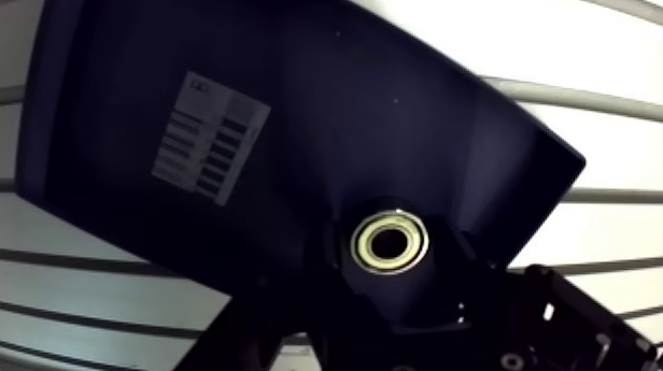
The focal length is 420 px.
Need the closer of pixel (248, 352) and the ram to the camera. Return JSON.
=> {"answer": null}
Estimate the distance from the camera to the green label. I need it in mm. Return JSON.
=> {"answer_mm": null}
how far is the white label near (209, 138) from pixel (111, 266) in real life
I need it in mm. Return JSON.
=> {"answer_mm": 107}
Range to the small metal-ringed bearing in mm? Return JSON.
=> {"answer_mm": 181}
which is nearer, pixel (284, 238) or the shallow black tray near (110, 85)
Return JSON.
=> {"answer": "shallow black tray near (110, 85)"}
